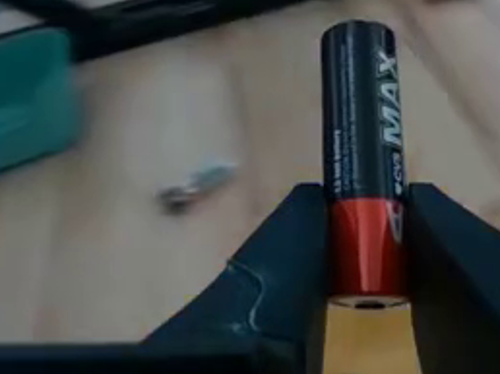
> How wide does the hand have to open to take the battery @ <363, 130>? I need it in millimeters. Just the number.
13
